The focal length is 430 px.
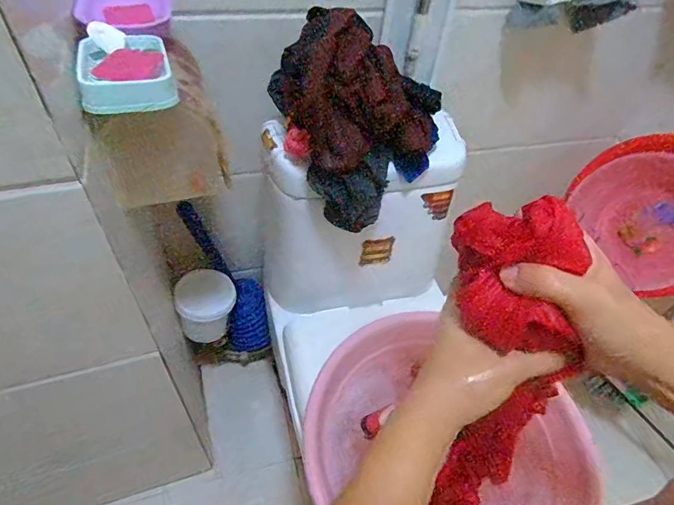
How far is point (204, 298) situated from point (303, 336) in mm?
261

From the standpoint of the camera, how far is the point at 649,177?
0.92 metres

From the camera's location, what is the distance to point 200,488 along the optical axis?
103.5cm

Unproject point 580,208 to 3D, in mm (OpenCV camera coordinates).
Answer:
(592, -107, 1048)

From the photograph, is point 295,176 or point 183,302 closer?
point 295,176

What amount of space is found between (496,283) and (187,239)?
72.9 centimetres

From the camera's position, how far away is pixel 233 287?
3.250 feet

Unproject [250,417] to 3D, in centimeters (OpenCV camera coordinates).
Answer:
(-23.6, 45.2, 118.1)

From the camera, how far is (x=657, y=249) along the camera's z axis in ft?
3.15

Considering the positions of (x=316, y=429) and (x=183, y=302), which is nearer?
(x=316, y=429)

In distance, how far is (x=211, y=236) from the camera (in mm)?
944

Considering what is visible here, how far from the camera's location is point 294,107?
604mm

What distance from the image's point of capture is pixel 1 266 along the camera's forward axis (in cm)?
51.9

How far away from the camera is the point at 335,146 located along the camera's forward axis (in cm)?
62.8

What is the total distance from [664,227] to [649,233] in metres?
0.03

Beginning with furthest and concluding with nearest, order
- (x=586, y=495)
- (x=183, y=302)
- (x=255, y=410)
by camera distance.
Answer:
(x=255, y=410)
(x=183, y=302)
(x=586, y=495)

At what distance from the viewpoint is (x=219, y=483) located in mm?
1076

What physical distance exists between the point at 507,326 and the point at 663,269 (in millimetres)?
861

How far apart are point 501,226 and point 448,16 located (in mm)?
536

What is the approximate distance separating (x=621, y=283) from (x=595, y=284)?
0.81 inches

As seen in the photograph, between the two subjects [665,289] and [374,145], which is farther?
[665,289]

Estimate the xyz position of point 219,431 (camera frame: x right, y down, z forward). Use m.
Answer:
(-0.304, 0.462, 1.111)

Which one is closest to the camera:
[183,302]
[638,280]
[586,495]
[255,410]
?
[586,495]
